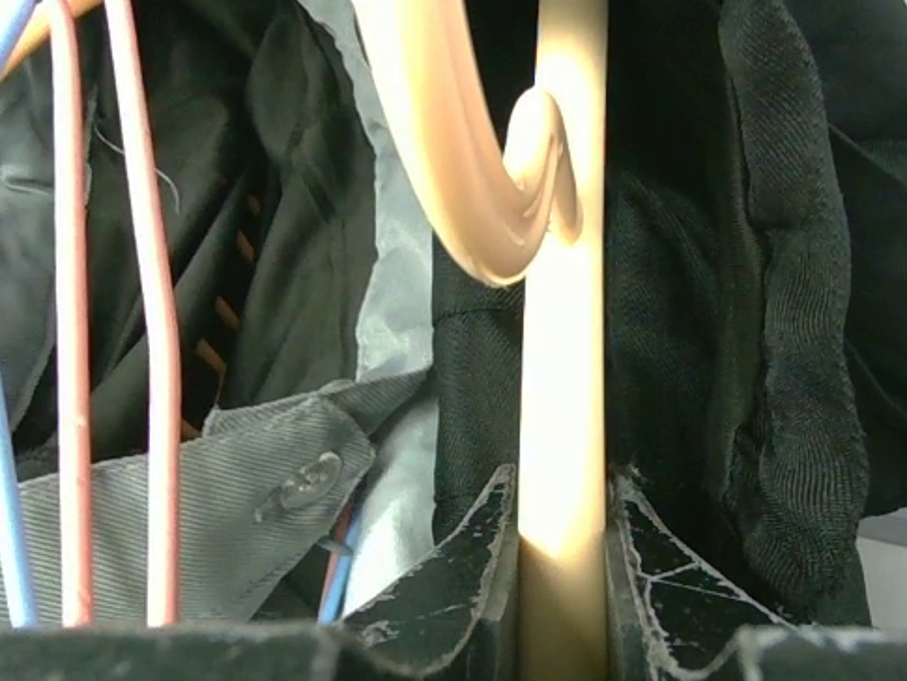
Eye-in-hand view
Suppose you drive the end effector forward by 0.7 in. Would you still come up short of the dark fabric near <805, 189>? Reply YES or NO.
YES
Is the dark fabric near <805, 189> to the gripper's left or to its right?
right
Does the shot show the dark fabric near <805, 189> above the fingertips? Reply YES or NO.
YES
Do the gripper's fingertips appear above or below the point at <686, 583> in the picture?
above
